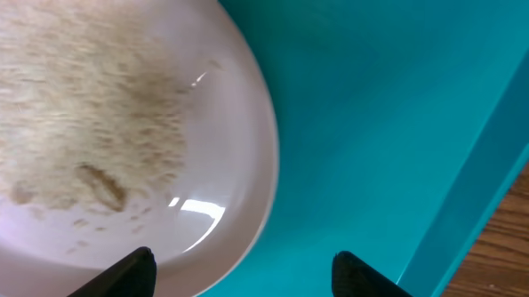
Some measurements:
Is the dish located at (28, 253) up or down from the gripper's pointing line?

down

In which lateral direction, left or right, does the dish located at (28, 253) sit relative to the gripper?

left

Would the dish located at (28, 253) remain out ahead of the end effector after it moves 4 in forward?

no

